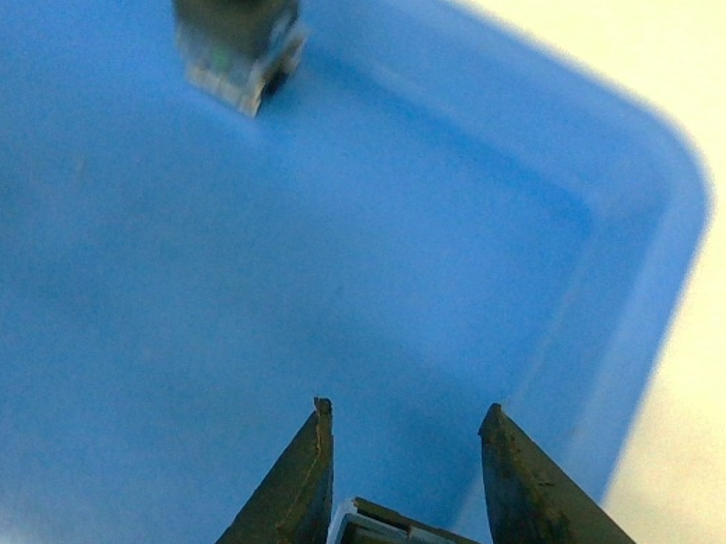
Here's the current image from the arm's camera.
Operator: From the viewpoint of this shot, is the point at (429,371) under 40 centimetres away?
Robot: Yes.
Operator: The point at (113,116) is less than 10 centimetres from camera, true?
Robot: No.
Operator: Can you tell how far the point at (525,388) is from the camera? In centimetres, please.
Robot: 18.9 centimetres.
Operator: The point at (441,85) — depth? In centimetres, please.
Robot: 22.8 centimetres.
